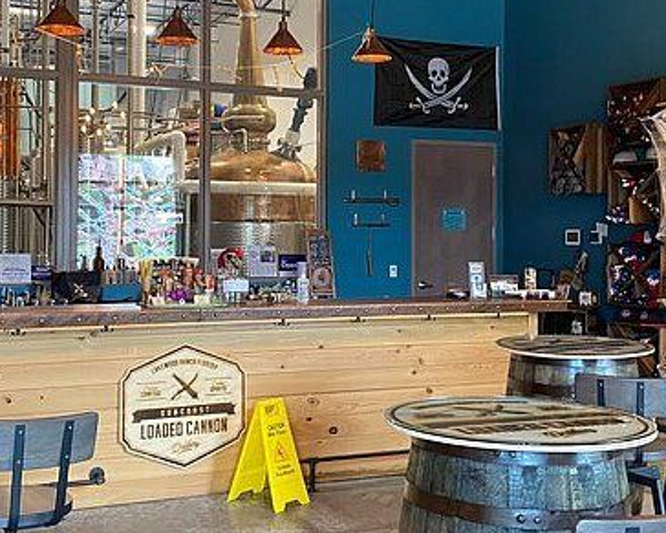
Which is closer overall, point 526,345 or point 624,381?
point 624,381

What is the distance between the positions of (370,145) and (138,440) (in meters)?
5.01

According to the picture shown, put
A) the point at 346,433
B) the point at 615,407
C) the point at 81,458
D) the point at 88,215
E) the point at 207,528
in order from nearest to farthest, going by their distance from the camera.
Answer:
the point at 81,458 → the point at 615,407 → the point at 207,528 → the point at 346,433 → the point at 88,215

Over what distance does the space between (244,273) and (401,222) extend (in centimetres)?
394

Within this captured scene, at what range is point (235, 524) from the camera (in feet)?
15.9

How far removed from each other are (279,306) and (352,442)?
36.3 inches

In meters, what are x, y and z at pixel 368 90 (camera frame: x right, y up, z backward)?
(0.34, 1.67, -9.54)

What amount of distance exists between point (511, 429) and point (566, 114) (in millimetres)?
6996

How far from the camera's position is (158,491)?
521 cm

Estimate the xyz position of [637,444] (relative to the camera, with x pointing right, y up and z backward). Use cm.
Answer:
(80, -46, -269)

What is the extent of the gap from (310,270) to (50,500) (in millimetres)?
3136

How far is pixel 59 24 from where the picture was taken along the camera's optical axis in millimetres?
5993

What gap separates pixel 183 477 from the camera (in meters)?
5.26

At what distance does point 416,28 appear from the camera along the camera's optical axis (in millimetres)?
9743

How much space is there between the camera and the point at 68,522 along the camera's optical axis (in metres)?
4.83

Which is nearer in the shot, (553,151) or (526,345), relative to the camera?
(526,345)

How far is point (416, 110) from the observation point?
973cm

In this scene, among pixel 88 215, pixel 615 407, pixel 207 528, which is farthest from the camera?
pixel 88 215

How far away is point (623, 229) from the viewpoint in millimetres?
8491

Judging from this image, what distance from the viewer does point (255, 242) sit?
9230 mm

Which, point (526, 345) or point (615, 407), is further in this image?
point (526, 345)

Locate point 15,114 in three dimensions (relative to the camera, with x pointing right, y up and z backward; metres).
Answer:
(-2.63, 1.25, -8.26)

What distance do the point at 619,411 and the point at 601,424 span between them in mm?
383
